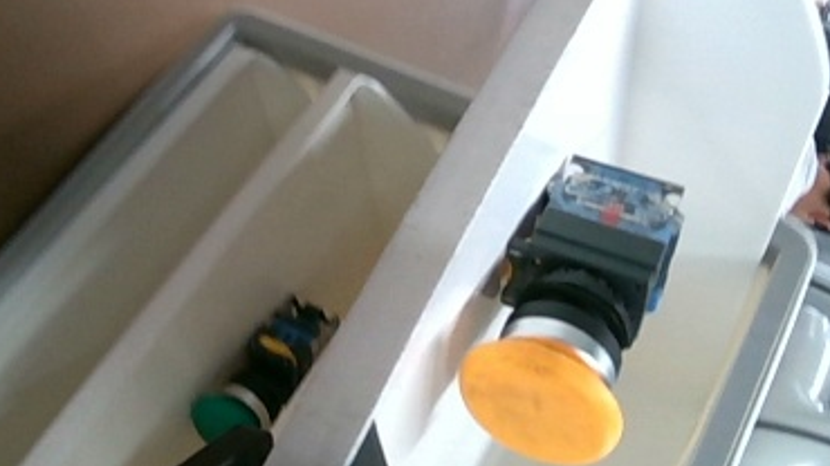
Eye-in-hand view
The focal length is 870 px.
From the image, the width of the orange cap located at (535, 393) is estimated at 3.6 cm.
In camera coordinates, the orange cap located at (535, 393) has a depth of 19.9 cm.
